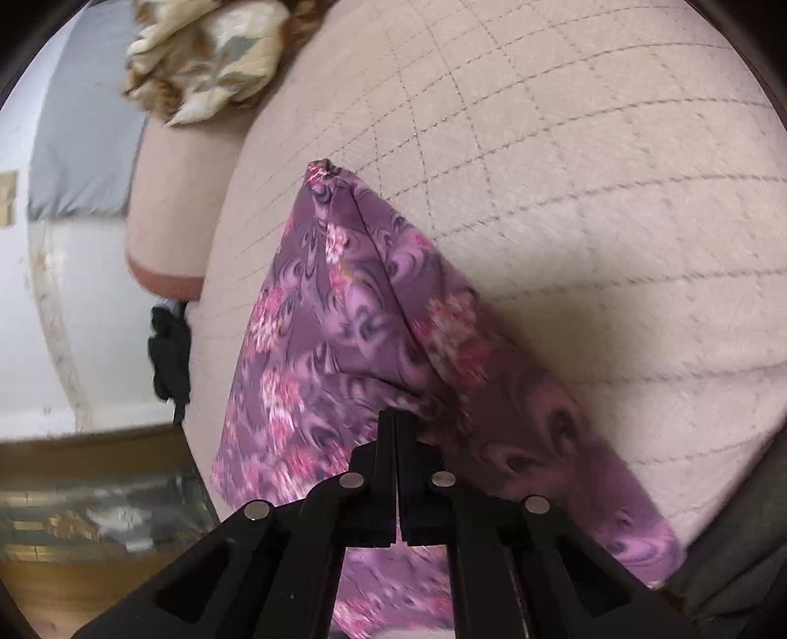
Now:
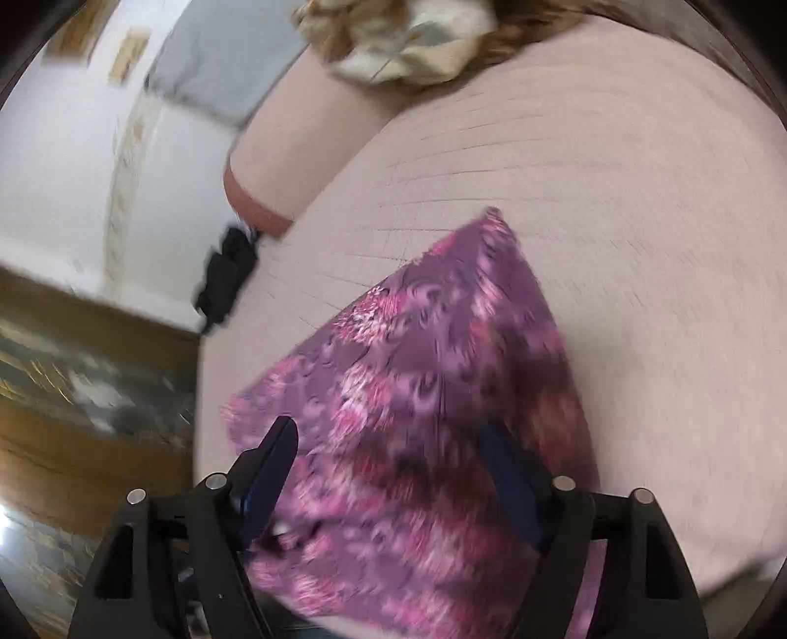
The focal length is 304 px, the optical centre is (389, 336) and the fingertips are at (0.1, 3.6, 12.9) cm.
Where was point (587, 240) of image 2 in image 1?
[421, 134]
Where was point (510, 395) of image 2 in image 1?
[398, 326]
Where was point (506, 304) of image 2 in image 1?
[359, 239]
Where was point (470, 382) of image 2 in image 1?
[351, 332]
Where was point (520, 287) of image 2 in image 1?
[371, 215]
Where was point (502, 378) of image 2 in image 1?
[381, 312]
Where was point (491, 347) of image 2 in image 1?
[357, 287]
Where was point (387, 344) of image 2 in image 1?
[281, 339]
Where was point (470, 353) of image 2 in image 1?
[339, 304]
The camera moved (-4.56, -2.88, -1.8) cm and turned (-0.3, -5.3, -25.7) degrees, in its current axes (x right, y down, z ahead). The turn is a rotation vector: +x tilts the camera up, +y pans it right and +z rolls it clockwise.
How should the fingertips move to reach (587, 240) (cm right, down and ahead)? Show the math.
Match in image 1: (421, 134)
Lens distortion: too large to triangulate
Depth by eye ≈ 14.7 cm
Right of the camera ≈ 11.8 cm
Down from the camera ≈ -5.8 cm
Offset = (right, down, depth) - fingertips = (11.8, -5.8, 14.7) - (0.1, 3.6, 12.9) = (11.7, -9.4, 1.8) cm
Between the fingers? no
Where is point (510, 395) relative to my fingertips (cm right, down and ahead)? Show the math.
Match in image 1: (398, 326)
Lens distortion: too large to triangulate
Depth by eye ≈ 14.3 cm
Right of the camera ≈ 6.1 cm
Down from the camera ≈ 3.0 cm
Offset = (right, down, depth) - fingertips = (6.1, 3.0, 14.3) - (0.1, 3.6, 12.9) = (6.0, -0.6, 1.4) cm
Between the fingers? no
